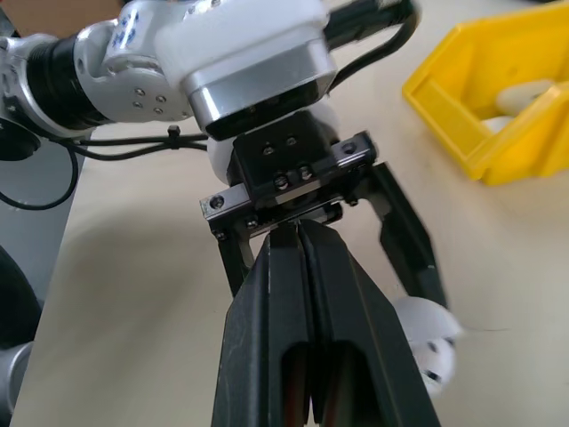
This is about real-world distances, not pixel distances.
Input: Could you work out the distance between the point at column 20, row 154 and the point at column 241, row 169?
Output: 20.5 centimeters
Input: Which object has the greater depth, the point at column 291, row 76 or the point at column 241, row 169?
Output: the point at column 241, row 169
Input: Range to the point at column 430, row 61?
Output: 30.4 centimeters
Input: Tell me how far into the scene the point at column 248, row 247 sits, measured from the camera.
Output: 15.8 centimeters
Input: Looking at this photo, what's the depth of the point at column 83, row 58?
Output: 20.0 centimeters
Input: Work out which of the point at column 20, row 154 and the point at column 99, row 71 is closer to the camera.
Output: the point at column 99, row 71
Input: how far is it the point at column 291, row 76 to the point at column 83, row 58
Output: 15.9 centimeters
